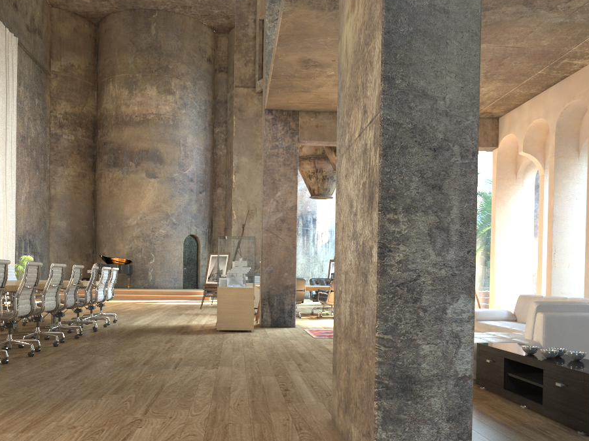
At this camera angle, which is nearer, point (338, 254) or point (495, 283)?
point (338, 254)

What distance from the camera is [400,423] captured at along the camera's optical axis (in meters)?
2.47

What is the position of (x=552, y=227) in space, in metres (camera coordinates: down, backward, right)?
(0.12, -8.77, 3.86)

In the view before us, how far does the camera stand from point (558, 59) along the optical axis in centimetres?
801

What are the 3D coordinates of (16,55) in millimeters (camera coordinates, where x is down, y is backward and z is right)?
(-5437, -19587, -9200)

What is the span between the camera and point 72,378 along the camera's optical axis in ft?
15.6

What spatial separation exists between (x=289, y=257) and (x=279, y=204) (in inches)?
37.5

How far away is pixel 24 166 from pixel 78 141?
402 cm

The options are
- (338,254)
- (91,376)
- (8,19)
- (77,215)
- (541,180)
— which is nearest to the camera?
(338,254)

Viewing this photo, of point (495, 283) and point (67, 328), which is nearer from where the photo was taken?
point (67, 328)

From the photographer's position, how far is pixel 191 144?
24.3 metres

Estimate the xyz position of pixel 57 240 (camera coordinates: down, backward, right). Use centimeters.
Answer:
(80, -2315, -961)

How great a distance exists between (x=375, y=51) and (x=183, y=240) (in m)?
21.6

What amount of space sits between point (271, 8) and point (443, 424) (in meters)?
9.38

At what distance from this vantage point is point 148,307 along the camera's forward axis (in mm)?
15637

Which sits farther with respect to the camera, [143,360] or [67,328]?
[67,328]

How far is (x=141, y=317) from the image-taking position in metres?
11.8

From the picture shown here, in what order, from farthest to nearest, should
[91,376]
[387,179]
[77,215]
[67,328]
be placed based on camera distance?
[77,215] > [67,328] > [91,376] > [387,179]

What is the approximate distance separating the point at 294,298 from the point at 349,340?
23.4ft

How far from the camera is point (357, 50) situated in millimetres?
3149

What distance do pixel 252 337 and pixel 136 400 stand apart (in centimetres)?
442

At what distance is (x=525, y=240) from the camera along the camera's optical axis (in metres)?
30.1

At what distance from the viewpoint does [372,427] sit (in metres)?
2.48
